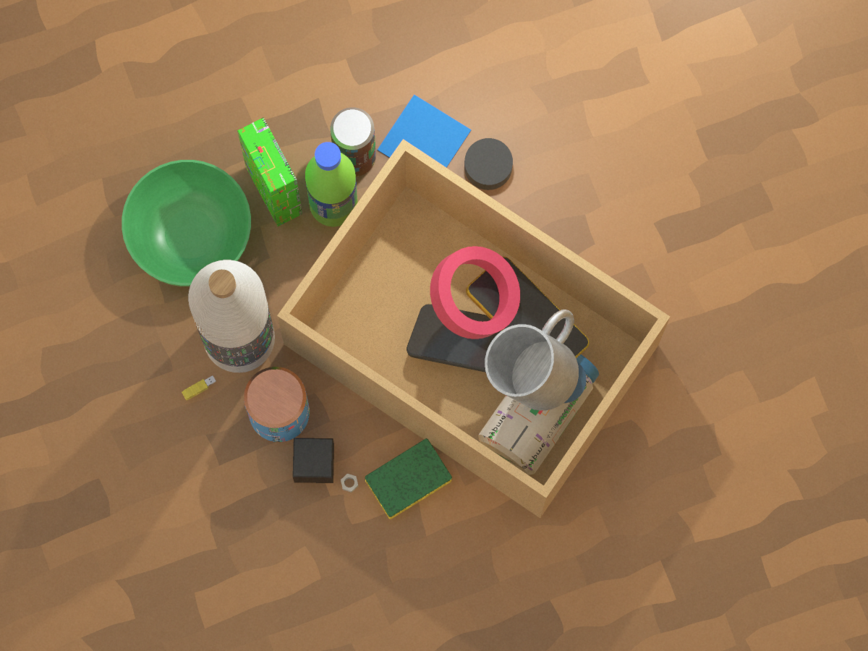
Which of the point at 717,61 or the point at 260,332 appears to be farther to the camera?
the point at 717,61

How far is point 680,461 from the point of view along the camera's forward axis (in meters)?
3.495

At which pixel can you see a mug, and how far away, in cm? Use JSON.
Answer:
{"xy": [534, 364], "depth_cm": 339.3}

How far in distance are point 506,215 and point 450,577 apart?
44.7 centimetres

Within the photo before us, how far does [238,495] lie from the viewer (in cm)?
348.4

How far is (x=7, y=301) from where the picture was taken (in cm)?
353.2

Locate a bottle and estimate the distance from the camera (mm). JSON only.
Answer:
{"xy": [330, 185], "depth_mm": 3394}

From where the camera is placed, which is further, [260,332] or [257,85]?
[257,85]

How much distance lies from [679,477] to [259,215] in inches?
24.07

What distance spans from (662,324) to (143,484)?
0.663 m

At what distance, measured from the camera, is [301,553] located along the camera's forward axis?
3470 mm

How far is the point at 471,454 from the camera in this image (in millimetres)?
3374

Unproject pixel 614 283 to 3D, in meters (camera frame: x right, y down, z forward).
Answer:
(0.212, -0.049, 3.366)

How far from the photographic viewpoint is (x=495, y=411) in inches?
135.83

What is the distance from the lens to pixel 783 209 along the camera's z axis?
3.560 metres

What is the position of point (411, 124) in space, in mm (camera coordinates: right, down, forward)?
(-28, -250, 3577)

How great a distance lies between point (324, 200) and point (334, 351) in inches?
7.79

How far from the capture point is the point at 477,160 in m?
3.544
